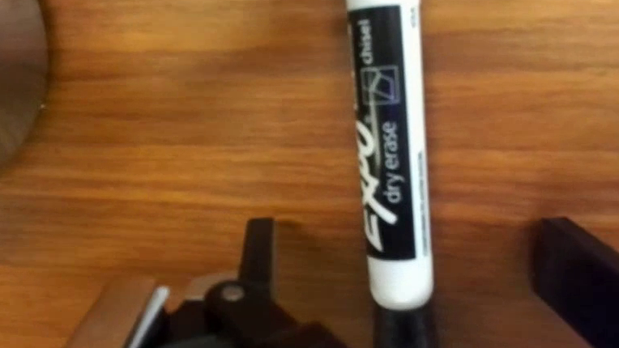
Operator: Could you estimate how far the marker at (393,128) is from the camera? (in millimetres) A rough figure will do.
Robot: 160
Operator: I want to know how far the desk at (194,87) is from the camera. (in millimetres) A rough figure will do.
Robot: 183
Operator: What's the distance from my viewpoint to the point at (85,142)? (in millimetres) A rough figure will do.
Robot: 192
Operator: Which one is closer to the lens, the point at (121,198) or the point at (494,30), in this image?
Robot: point at (494,30)
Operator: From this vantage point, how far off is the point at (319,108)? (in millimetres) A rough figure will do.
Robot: 178
